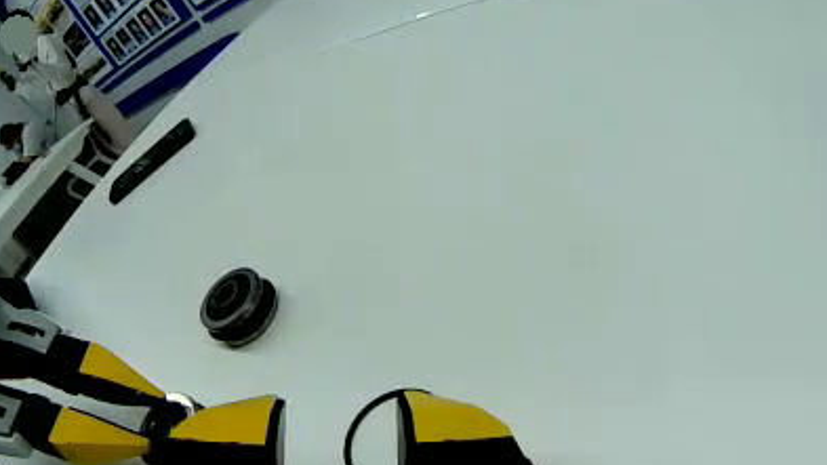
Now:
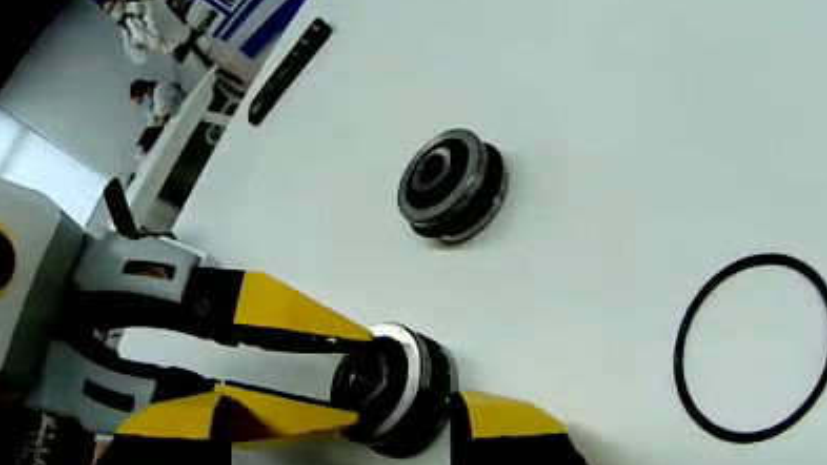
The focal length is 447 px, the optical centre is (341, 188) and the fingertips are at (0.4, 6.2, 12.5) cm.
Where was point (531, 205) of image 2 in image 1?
[291, 329]
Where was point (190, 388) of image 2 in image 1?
[47, 409]
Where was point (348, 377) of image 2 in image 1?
[150, 424]
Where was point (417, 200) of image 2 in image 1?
[212, 313]
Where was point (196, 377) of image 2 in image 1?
[50, 402]
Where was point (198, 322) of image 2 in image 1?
[54, 369]
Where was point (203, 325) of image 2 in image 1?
[57, 371]
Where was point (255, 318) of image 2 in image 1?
[93, 371]
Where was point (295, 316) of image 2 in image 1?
[119, 376]
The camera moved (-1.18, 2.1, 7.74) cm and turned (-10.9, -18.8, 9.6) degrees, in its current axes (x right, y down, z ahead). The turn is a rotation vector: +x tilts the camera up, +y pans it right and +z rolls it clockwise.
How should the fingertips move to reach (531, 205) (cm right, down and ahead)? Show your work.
Same point in image 1: (291, 329)
Lens distortion: too large to triangulate
Estimated depth ≈ 14.4 cm
Right of the camera ≈ 6.5 cm
Down from the camera ≈ 0.6 cm
Offset = (right, down, depth) - fingertips = (6.5, 0.6, 14.4) - (0.4, 6.2, 12.5) = (6.1, -5.6, 1.9) cm
Between the fingers? no
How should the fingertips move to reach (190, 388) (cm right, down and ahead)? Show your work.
Same point in image 1: (47, 409)
Lens distortion: too large to triangulate
Estimated depth ≈ 13.1 cm
Right of the camera ≈ -5.0 cm
Down from the camera ≈ 6.6 cm
Offset = (right, down, depth) - fingertips = (-5.0, 6.6, 13.1) - (0.4, 6.2, 12.5) = (-5.4, 0.4, 0.6) cm
Between the fingers? no
